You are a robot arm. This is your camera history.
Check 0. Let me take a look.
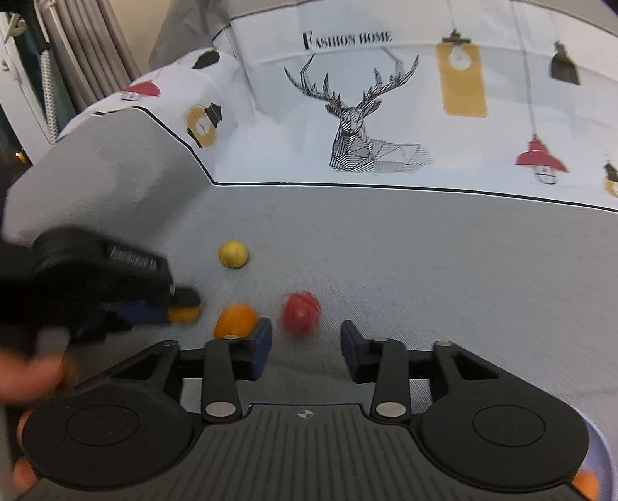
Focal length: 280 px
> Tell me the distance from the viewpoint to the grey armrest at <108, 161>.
It's roughly 23.4 cm from the lens.
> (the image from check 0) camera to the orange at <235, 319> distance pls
The orange at <235, 319> sits about 19.6 cm away.
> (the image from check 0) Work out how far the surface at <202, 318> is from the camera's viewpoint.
The camera is 23.7 cm from the surface at <202, 318>.
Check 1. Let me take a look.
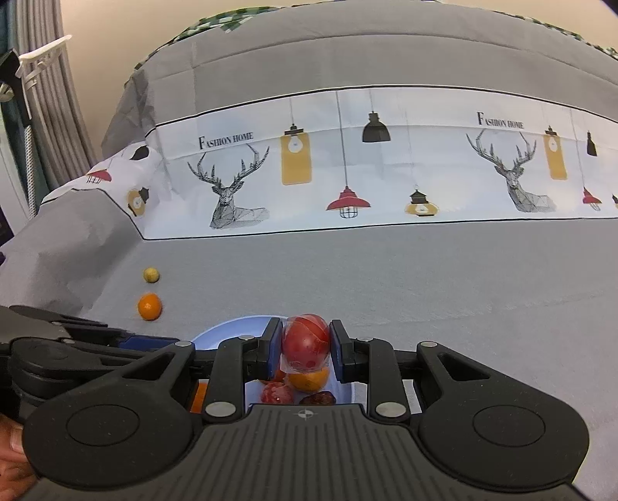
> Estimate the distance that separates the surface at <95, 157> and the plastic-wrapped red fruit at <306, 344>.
Just about 115.7 cm.
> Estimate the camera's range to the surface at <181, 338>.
I'd say 34.4 cm.
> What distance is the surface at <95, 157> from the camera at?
84.7 cm.
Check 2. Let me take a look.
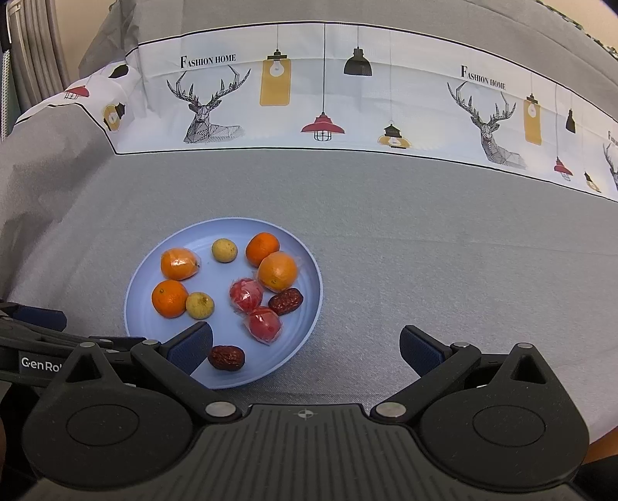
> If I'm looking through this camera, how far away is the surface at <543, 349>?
The surface at <543, 349> sits about 23.0 cm away.
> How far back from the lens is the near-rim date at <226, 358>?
Depth: 22.3 cm.
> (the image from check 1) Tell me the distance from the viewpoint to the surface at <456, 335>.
The surface at <456, 335> sits about 28.6 cm away.
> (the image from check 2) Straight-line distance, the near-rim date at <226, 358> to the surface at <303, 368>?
6.6 cm or so.
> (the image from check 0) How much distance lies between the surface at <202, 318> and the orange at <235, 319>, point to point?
It comes to 5.7 cm.
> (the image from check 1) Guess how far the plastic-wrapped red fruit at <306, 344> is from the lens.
It's roughly 12.7 cm from the lens.
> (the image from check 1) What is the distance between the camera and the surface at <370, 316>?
Close to 33.4 cm.
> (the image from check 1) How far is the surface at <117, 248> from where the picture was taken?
Maybe 47.4 cm.
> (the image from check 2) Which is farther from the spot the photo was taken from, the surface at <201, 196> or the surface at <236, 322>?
the surface at <201, 196>
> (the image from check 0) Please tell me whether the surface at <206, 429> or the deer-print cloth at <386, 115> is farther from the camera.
It would be the deer-print cloth at <386, 115>.
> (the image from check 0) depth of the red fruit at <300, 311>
Roughly 19.5 cm from the viewpoint.
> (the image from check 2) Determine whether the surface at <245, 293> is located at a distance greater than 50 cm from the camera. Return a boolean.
False
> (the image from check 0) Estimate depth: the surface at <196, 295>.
Approximately 21.4 cm.
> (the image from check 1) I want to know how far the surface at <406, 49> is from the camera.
It's 46.0 cm away.
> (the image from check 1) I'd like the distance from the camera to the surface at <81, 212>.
Depth: 40.8 cm.
